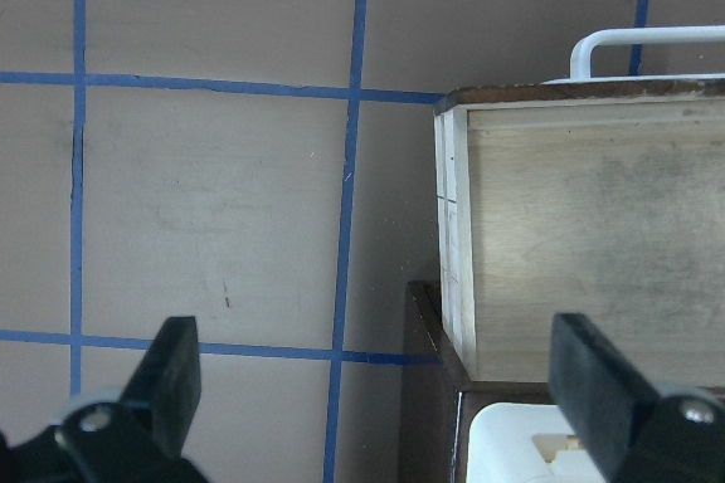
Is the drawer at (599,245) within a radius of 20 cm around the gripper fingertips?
no

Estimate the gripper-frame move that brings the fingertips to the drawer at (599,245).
right by 16.3 cm; down by 5.5 cm; forward by 23.5 cm

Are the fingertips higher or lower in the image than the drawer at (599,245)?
lower

